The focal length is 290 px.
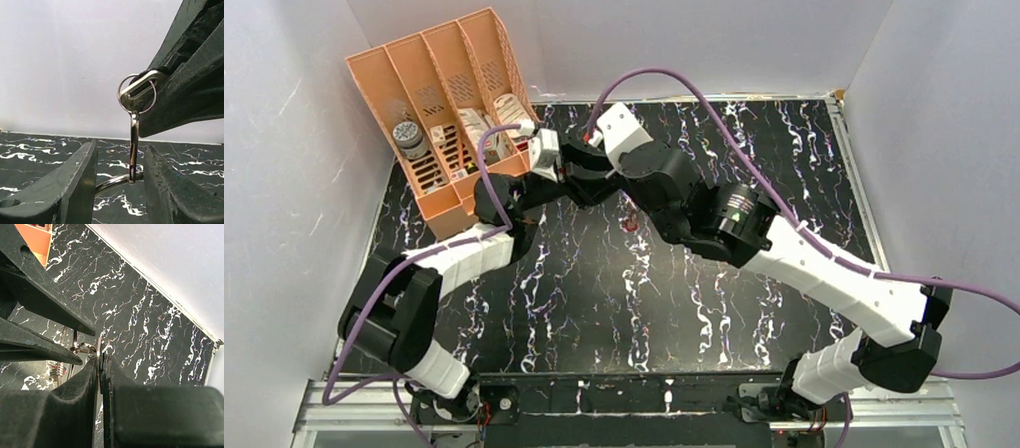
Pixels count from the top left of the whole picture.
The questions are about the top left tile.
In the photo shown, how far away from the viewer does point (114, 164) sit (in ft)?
2.198

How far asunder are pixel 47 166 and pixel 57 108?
19.7 cm

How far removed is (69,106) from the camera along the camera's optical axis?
2.637ft

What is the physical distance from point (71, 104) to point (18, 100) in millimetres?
161

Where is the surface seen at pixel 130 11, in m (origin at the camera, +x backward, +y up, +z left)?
(-0.654, 0.225, -0.041)

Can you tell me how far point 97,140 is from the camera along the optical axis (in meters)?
0.770

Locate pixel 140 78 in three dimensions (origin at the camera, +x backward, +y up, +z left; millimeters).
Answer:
(-129, 15, -13)

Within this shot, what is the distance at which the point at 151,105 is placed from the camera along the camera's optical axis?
136mm

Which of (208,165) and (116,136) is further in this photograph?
(116,136)

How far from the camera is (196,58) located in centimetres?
11.7

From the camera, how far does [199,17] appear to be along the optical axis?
0.118m

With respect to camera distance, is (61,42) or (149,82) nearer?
(149,82)

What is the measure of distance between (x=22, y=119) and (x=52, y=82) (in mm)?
165

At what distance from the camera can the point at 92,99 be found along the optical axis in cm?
77.8

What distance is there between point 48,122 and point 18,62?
0.617ft

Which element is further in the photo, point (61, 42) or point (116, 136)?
point (116, 136)

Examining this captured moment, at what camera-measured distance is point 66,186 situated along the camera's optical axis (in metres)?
0.089
